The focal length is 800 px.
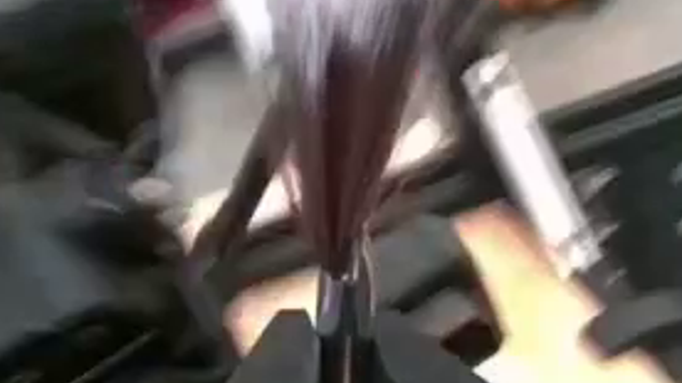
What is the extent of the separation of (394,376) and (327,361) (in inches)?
0.59

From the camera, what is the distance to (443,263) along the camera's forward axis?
0.612ft

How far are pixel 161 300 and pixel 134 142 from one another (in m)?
0.052

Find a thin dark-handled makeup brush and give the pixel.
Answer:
(334, 75)

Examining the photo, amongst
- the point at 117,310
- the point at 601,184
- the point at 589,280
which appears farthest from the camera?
the point at 601,184

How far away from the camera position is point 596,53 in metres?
2.858

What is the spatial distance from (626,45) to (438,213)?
2.467 meters

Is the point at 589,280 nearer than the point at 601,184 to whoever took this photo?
Yes

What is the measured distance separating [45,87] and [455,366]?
15.6 centimetres

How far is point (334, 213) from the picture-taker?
95 millimetres

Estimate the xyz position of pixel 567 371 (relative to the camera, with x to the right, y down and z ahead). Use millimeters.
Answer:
(118, 96, 432)

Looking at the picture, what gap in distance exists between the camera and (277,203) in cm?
65.7

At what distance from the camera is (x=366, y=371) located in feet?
0.309

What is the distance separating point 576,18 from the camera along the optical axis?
3201 millimetres

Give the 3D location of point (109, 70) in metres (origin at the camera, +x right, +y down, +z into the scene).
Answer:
(-0.064, -0.033, 0.216)

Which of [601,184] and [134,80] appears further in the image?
[601,184]

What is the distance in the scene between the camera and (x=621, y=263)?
632 mm

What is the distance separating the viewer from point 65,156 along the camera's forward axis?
216 mm
